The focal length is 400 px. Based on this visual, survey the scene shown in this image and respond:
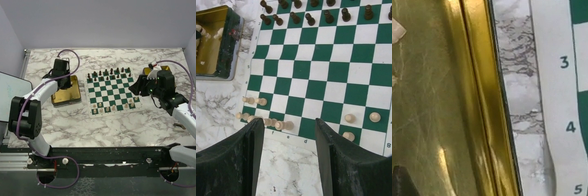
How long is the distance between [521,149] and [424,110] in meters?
0.061

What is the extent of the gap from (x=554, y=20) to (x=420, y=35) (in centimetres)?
7.3

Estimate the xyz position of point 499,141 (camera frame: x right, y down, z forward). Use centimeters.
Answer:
(0.3, 2.1, 19.6)

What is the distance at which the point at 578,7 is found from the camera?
0.233m

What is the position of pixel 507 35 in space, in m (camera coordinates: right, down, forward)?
(0.008, -0.033, 0.225)

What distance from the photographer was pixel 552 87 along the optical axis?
0.769 feet

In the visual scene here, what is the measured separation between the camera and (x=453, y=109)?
21.8cm

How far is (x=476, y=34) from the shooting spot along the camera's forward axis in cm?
19.7

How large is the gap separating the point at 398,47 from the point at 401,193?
0.375ft

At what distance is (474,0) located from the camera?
186 millimetres

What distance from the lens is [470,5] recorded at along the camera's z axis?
0.197 meters

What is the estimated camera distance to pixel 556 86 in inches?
9.25

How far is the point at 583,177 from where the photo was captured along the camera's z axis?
24.5 centimetres

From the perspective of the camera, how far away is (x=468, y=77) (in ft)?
0.715

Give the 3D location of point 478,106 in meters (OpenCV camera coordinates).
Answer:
(-0.007, 0.005, 0.220)

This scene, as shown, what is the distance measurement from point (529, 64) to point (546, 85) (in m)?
0.015
